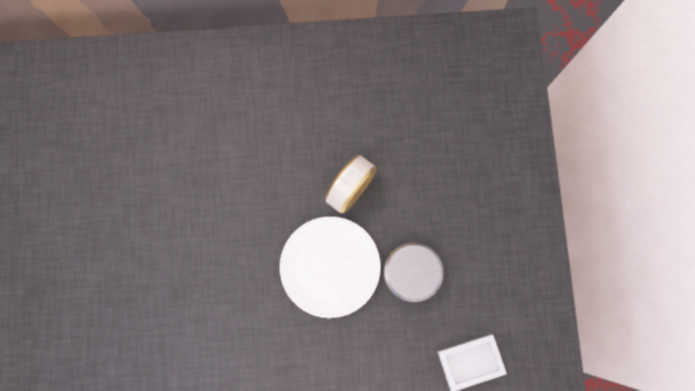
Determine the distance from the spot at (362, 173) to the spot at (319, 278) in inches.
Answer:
6.9 inches
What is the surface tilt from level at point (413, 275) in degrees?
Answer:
0°
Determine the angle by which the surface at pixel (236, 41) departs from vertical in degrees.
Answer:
90°
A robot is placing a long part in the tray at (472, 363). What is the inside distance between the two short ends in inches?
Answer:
2.7 inches
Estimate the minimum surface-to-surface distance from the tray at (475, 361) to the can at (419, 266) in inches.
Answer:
3.0 inches
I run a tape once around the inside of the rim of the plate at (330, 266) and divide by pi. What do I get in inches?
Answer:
5.7 inches
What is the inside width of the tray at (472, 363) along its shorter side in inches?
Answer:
1.6 inches
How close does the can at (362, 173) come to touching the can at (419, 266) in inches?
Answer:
3.6 inches
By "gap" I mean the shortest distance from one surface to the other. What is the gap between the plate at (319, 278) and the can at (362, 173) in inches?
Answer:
0.5 inches
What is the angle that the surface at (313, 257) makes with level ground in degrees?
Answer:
0°
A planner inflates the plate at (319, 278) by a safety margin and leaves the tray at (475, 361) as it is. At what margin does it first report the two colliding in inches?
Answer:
5.0 inches
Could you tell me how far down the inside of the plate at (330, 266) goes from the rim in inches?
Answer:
0.4 inches
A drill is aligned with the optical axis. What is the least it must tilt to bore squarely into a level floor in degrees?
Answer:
10°
